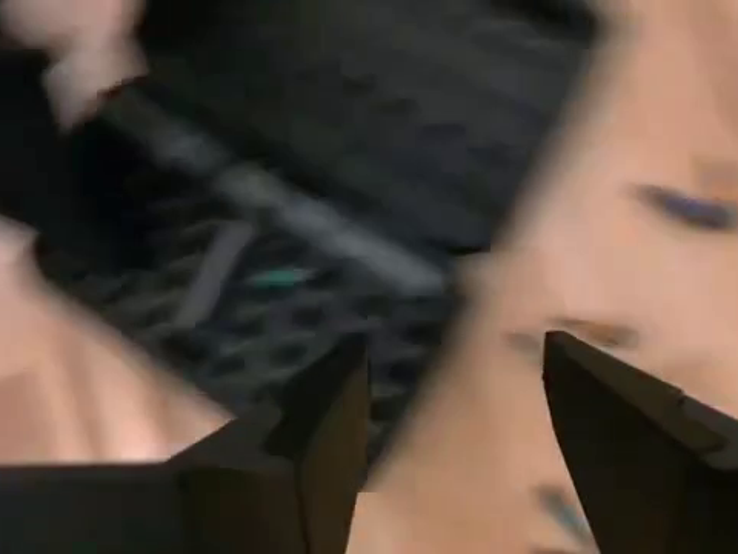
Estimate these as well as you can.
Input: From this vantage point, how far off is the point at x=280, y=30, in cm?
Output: approx. 19.6 centimetres
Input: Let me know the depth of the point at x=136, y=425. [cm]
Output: approx. 21.0 centimetres
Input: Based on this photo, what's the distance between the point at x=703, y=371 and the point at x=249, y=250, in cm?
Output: approx. 16.1 centimetres
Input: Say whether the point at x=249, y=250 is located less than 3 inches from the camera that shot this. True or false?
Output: false
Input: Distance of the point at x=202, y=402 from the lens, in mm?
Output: approx. 199 millimetres
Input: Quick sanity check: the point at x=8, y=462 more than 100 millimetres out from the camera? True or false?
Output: true
